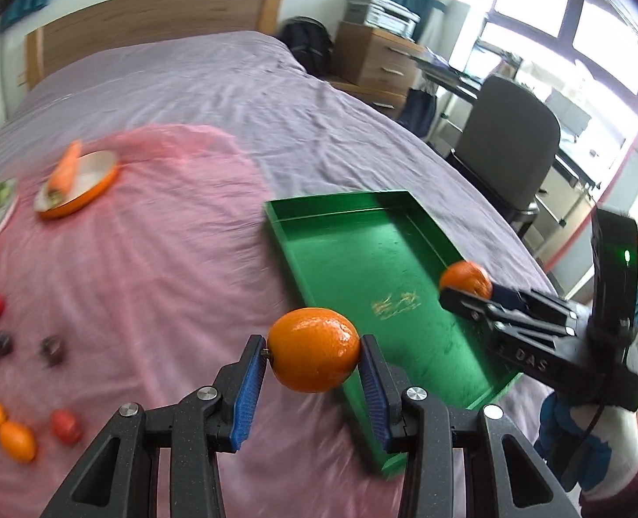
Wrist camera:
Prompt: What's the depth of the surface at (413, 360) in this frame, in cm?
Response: 24.4 centimetres.

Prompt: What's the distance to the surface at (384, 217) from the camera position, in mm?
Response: 380 millimetres.

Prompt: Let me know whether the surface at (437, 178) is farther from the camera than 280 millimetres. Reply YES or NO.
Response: YES.

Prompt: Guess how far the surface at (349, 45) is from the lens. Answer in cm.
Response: 132.5 centimetres.

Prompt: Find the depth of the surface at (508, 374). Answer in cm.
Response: 24.1 centimetres.

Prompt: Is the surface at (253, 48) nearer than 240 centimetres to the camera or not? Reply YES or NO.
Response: YES.

